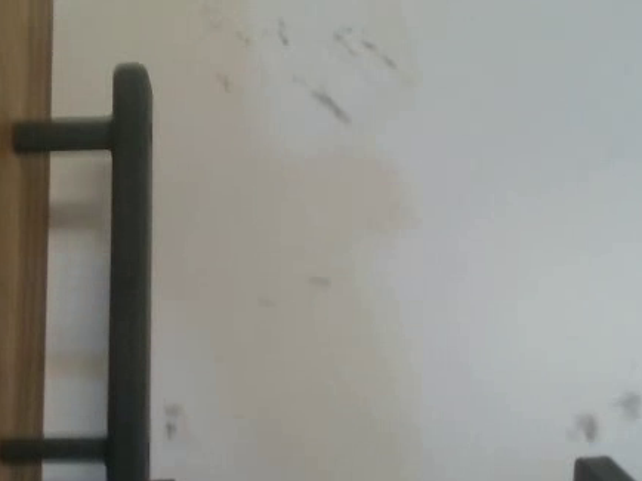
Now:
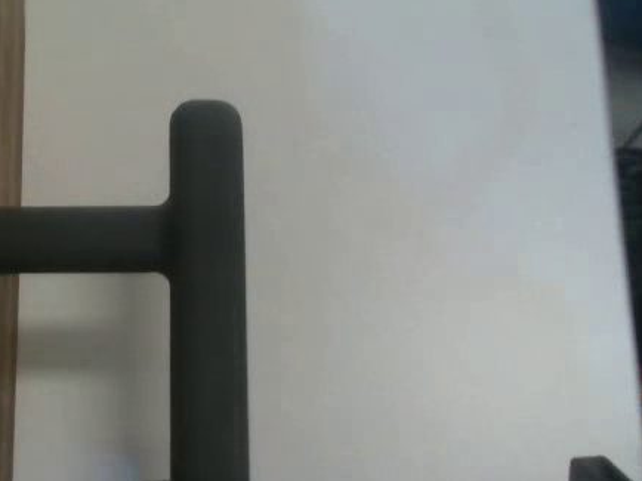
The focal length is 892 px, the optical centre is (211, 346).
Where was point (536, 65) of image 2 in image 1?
out of view
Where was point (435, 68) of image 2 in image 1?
out of view
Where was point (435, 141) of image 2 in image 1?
out of view
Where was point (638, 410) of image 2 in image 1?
out of view
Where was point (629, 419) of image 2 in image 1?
out of view
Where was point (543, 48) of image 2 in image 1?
out of view
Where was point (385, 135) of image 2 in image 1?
out of view
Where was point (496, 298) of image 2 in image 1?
out of view
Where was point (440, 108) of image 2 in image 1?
out of view
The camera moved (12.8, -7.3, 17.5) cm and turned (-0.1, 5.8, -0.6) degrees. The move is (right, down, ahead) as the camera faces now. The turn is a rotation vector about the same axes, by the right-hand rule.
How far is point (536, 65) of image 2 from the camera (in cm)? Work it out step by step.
In image 1: out of view, so can't triangulate
Depth by eye ≈ 26.5 cm
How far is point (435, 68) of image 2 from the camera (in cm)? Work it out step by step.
In image 1: out of view, so can't triangulate
Depth by eye ≈ 26.5 cm
